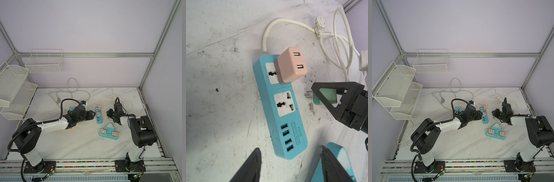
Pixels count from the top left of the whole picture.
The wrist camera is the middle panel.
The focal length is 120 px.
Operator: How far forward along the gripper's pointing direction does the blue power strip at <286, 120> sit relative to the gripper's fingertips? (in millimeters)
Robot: 84mm
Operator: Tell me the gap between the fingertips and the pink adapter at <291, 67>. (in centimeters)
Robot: 10.5cm
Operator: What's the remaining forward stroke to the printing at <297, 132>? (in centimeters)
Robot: 8.0cm
